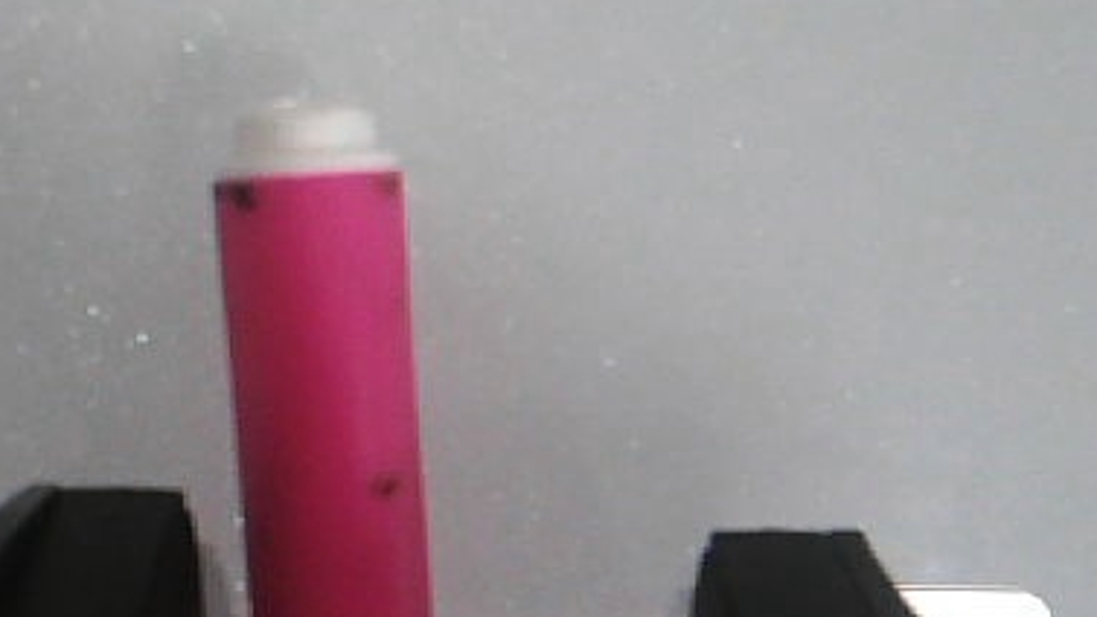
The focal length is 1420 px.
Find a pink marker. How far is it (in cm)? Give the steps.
Location: (330, 592)
Edge pixels: (247, 589), (430, 576)
Size in the image = sqrt((430 - 247)**2 + (589 - 576)**2) = 183 px
Actual size ~ 1.5 cm
Distance from the camera = focal length * actual size / size in the image = 1420 * 1.5 / 183 = 11.6 cm
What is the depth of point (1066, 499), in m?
0.136
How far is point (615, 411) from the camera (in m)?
0.131
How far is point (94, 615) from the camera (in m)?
0.097
